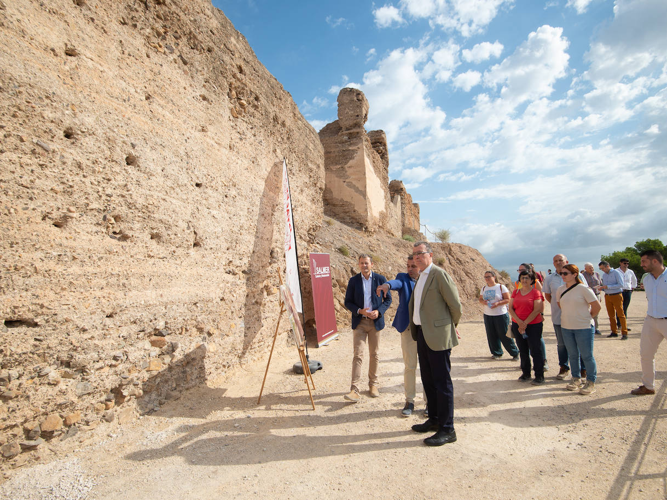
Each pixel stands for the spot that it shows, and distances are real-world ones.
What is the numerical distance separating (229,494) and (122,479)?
0.89m

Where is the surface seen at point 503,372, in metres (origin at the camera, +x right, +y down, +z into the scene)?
(2.74, 1.96, 5.48)

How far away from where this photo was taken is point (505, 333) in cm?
614

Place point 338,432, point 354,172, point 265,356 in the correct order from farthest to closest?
point 354,172 > point 265,356 > point 338,432

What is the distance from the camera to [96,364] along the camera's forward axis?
3394mm

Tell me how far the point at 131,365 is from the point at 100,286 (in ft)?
2.90

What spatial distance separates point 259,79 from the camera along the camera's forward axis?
662cm

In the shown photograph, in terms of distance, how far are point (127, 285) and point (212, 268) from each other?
1295 mm

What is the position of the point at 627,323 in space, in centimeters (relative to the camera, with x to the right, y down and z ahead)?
(814, 203, 925)

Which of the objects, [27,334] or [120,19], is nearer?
[27,334]

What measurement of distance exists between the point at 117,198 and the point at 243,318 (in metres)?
2.60

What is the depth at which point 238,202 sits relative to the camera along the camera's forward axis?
5.61 metres

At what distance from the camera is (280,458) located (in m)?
3.09

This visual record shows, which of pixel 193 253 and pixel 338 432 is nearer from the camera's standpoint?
pixel 338 432

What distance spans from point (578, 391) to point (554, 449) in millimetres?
1764

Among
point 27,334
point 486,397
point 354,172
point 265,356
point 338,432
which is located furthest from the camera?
point 354,172

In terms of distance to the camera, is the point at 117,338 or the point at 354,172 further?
the point at 354,172

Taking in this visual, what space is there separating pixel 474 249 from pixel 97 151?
17498 mm

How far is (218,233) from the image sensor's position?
5.14 m

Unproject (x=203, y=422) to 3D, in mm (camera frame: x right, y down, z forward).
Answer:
(-1374, 1843, 3801)

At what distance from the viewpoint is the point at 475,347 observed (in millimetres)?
7467

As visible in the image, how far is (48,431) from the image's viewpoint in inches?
119

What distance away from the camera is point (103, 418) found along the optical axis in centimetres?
342
